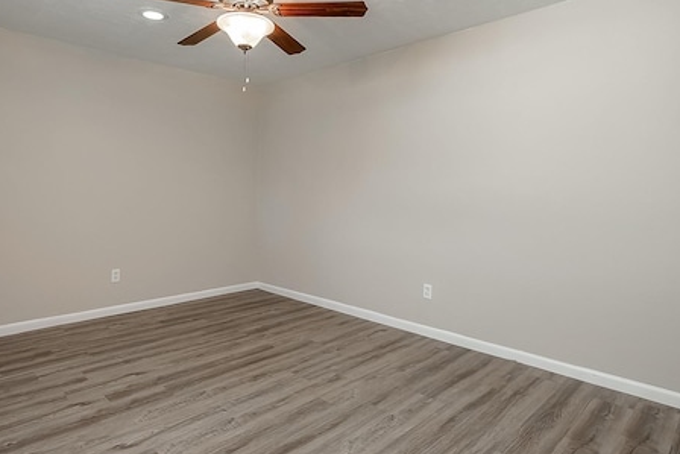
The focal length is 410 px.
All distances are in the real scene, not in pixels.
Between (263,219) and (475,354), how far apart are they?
2.86 meters

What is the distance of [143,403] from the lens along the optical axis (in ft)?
7.75

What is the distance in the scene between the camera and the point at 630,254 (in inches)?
111

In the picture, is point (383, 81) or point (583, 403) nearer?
point (583, 403)

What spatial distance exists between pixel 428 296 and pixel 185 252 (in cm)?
262

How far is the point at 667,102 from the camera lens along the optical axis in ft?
8.62

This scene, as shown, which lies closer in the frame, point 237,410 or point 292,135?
point 237,410

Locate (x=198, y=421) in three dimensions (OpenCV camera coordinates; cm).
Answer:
(-78, 104, 223)

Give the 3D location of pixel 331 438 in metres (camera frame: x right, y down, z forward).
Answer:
(-0.06, 1.06, 2.18)

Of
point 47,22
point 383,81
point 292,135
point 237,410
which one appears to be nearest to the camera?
point 237,410

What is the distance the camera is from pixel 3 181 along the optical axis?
3.11 m

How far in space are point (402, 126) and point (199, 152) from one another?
7.56 feet

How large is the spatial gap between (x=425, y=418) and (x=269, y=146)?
3.55m

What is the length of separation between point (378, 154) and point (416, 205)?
64 centimetres

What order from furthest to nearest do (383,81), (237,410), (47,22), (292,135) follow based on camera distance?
(292,135)
(383,81)
(47,22)
(237,410)

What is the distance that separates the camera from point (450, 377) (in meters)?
2.98

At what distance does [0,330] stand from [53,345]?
1.88ft

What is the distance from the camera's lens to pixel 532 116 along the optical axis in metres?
3.11

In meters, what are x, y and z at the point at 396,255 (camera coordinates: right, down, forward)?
(0.51, 0.25, 3.94)

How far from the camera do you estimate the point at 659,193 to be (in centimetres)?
270

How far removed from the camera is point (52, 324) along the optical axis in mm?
3488

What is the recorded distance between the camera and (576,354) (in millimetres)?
3065
